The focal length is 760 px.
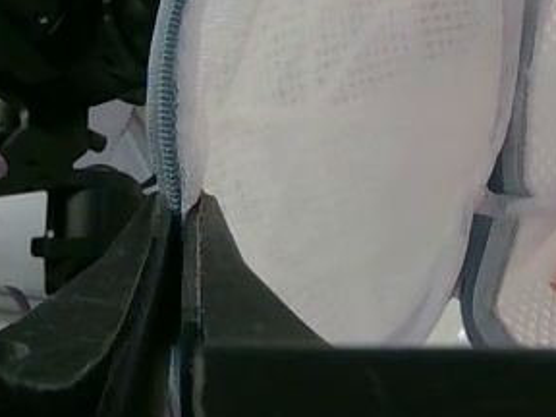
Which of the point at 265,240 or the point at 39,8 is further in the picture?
the point at 39,8

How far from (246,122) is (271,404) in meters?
0.128

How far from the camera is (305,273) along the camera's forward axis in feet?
0.599

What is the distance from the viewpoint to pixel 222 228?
0.392ft

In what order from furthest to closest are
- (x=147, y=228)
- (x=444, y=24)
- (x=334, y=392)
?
(x=444, y=24), (x=147, y=228), (x=334, y=392)

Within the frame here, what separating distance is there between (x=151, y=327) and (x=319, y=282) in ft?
0.351

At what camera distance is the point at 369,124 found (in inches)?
7.41

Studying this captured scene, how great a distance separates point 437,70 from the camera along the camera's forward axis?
0.200 metres

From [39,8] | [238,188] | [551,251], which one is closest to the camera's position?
[238,188]

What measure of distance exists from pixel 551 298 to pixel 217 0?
0.171 meters

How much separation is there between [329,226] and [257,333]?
10.5 centimetres

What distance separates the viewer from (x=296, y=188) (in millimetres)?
174

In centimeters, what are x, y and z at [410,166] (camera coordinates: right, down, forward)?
(3.4, -1.1, 20.3)

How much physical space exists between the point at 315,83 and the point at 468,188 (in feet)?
0.238

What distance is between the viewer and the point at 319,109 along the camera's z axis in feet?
0.574

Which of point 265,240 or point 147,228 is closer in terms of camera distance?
point 147,228

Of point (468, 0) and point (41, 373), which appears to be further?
point (468, 0)

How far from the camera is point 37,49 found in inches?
13.02

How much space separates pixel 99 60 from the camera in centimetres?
33.7

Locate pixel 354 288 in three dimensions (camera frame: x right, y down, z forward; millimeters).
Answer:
(19, 20, 197)

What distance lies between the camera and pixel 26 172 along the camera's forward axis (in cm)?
38.0

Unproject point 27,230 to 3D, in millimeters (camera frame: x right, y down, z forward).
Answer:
(-160, 14, 479)
